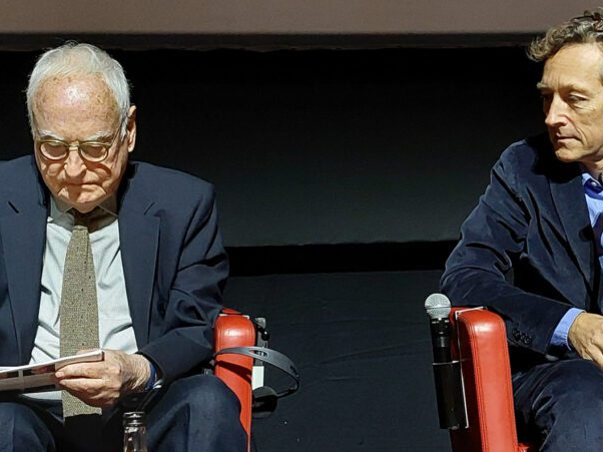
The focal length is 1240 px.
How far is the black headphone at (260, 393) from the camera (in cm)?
242.8
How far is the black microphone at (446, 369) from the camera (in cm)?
257.2
